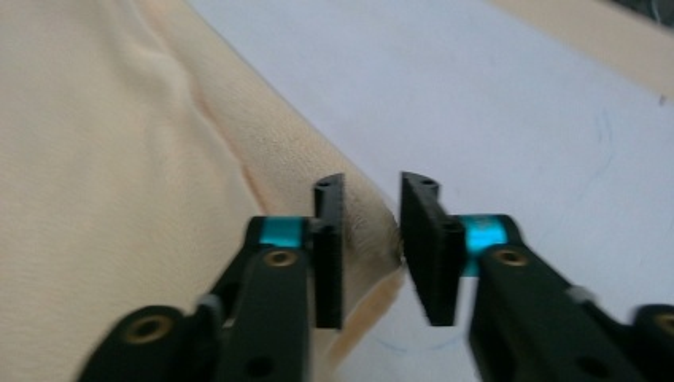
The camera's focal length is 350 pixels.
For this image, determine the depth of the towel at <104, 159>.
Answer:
194 mm from the camera.
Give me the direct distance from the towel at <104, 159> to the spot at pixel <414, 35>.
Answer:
Best guess: 197 mm.
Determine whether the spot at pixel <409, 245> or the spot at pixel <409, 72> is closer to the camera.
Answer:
That would be the spot at pixel <409, 245>.
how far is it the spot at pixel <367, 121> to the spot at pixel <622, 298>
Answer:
About 141 mm apart.
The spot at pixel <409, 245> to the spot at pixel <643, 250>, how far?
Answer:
Close to 126 mm.
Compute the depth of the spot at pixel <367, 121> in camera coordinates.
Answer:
Roughly 191 mm.
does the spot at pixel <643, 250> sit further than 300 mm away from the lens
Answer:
no
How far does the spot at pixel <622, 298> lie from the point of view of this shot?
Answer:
Maybe 146 mm.
